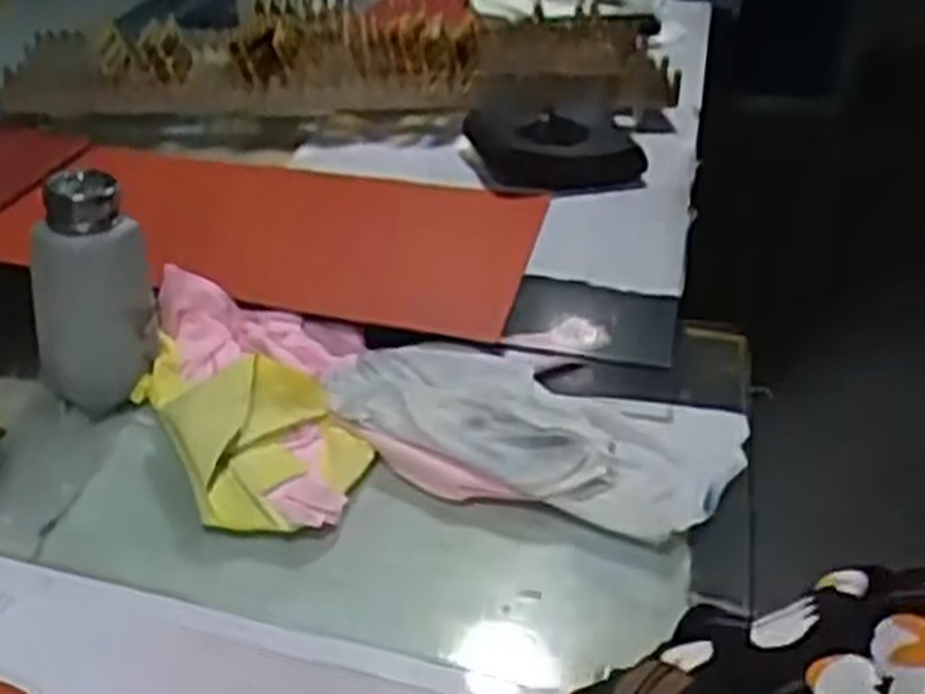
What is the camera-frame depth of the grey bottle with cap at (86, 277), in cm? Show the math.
Edges: (83, 167), (103, 416)
Real size across the view ≈ 13.6 cm
Size in pixels = √((103 − 83)² + (416 − 167)²) = 250 px
Focal length ≈ 1080 px
Depth = focal length × real size / size in pixels = 1080 × 13.6 / 250 = 58.8 cm
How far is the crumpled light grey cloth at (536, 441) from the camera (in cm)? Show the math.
Edges: (325, 382), (742, 471)
Real size across the view ≈ 22.5 cm
Size in pixels = √((742 − 325)² + (471 − 382)²) = 426 px
Depth = focal length × real size / size in pixels = 1080 × 22.5 / 426 = 57.0 cm
